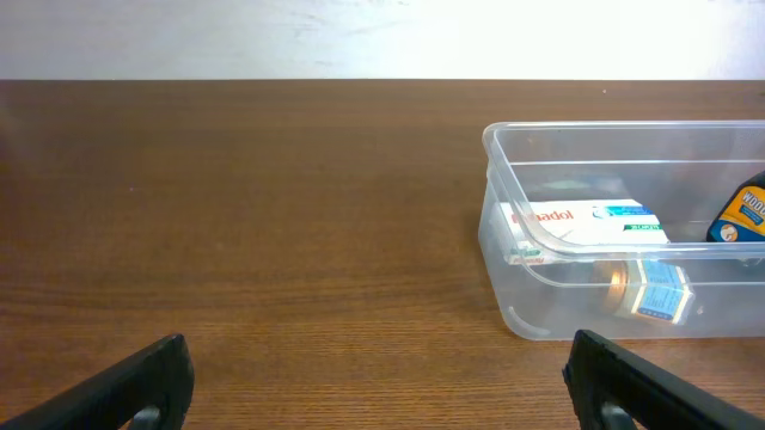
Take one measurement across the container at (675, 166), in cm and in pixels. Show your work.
True size ~ 15.7 cm
Edges: (621, 122), (623, 337)
Size in the image = sqrt((623 - 621)**2 + (337 - 122)**2) = 215 px
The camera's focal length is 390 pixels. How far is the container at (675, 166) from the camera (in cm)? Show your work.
Depth = focal length * true size / size in the image = 390 * 15.7 / 215 = 28.5 cm
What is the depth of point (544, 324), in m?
0.25
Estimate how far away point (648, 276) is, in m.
0.22
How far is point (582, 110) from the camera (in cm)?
52.5
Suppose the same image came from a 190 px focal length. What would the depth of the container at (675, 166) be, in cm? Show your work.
Depth = focal length * true size / size in the image = 190 * 15.7 / 215 = 13.9 cm
